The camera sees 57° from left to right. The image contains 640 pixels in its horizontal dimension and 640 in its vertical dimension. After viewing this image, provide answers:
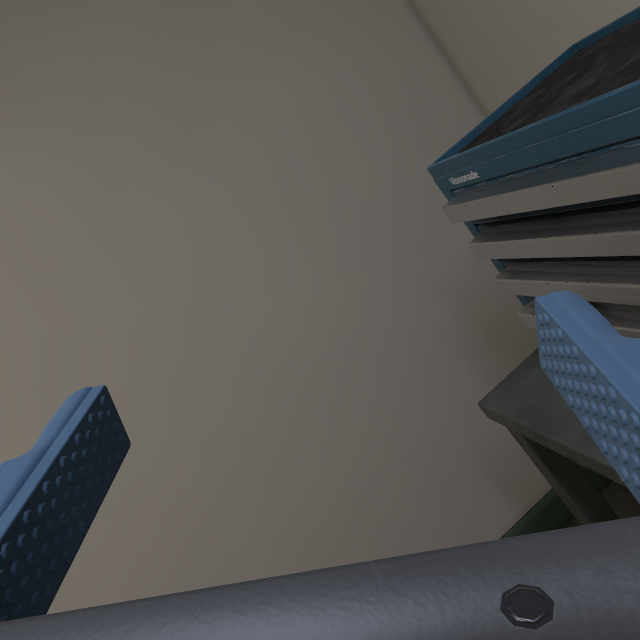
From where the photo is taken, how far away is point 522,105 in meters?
0.707

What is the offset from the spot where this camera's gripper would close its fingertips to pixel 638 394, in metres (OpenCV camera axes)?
(0.054, -0.002, -0.053)

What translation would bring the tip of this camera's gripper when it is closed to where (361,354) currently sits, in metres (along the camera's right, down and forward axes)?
(0.096, 0.066, 1.198)

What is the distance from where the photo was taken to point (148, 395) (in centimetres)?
124.9

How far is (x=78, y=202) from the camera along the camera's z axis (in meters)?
1.184

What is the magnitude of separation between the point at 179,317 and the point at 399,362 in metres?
0.515

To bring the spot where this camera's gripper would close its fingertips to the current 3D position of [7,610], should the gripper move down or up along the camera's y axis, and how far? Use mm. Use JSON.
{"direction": "down", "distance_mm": 36}

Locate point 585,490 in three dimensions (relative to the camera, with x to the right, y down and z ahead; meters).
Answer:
(0.368, 0.237, 0.809)

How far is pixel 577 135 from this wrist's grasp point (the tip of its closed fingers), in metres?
0.422

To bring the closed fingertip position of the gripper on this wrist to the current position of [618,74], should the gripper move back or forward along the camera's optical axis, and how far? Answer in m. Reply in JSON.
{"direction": "forward", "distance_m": 0.350}

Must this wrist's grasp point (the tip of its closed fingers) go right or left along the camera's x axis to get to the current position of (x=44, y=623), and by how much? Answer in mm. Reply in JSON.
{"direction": "left", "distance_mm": 31}

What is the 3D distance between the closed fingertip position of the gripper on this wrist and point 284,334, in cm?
115.5

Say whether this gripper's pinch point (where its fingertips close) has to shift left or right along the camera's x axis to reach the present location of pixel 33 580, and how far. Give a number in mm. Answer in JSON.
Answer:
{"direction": "left", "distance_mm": 54}

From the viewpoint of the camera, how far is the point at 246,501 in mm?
1319

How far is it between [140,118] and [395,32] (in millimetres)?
592

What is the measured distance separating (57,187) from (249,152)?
0.396 m

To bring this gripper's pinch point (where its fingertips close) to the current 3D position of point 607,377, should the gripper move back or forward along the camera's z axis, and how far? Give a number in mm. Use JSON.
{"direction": "back", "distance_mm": 46}

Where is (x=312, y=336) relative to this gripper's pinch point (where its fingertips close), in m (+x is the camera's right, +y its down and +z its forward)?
(-0.017, 0.023, 1.167)

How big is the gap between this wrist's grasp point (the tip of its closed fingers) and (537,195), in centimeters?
43.4

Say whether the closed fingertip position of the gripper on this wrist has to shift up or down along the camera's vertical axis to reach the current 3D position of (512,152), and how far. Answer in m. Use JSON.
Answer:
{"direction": "up", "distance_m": 0.177}
